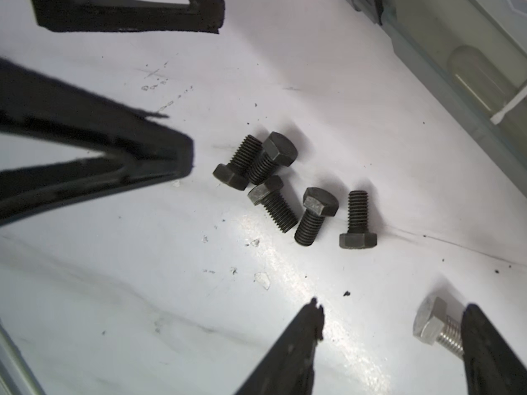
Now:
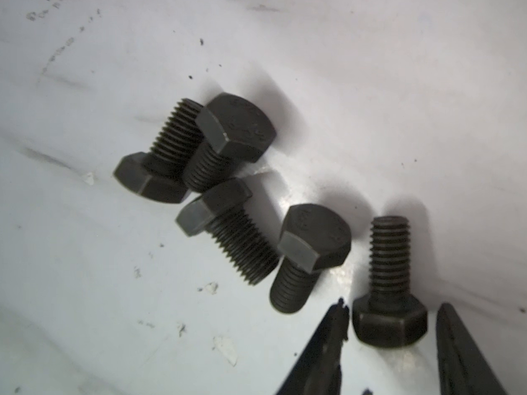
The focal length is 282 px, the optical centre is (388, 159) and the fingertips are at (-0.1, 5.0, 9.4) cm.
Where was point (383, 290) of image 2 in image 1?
[354, 226]
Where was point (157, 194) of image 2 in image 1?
[235, 184]
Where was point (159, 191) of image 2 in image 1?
[236, 183]
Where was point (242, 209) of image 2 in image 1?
[279, 192]
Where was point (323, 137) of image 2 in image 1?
[323, 154]
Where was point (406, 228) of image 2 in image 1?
[366, 196]
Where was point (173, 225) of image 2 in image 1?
[233, 207]
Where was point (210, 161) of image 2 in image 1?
[265, 165]
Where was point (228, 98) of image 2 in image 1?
[276, 134]
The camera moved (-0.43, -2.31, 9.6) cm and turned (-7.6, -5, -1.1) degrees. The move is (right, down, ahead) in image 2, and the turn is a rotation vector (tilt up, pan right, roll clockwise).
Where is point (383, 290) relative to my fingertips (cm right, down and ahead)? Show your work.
Same point in image 1: (354, 226)
Lens distortion: small
With the camera's turn undone = (354, 226) rotated by (7.6, 5, 1.1) degrees = (378, 187)
Disparity in y = 187 − 290 = -103 px
Pixels from centre = 187 − 159 = 28 px
Depth = (focal length × move down − pixels from centre × move ahead) / disparity = (282 × (-2.31) − 28 × 9.6) / (-103) = (-651.42 − 268.8) / (-103) = -920.22 / (-103) = 8.9 cm
Right of the camera ≈ -0.1 cm
Down from the camera ≈ 3.9 cm
Offset = (right, down, depth) − fingertips = (-0.1, 3.9, 8.9) − (-0.1, 5.0, 9.4) = (0.0, -1.1, -0.5) cm
Between the fingers? maybe
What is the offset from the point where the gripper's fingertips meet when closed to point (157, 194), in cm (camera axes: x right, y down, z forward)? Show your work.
Same point in image 1: (235, 184)
Lens distortion: small
With the camera's turn undone = (235, 184) rotated by (7.6, 5, 1.1) degrees = (266, 144)
Disparity in x = 266 − 157 = 109 px
Pixels from centre = 266 − 388 = -122 px
Depth = (focal length × move right − pixels from centre × move ahead) / disparity = (282 × (-0.43) − (-122) × 9.6) / 109 = (-121.26 − (-1171.2)) / 109 = 1049.94 / 109 = 9.6 cm
Right of the camera = (x − centre x) × depth / focal length = (157 − 388) × 9.6 / 282 = -7.9 cm
Down from the camera = (y − centre y) × depth / focal length = (194 − 159) × 9.6 / 282 = 1.2 cm
Offset = (right, down, depth) − fingertips = (-7.9, 1.2, 9.6) − (-0.1, 5.0, 9.4) = (-7.8, -3.8, 0.2) cm
Between the fingers? no
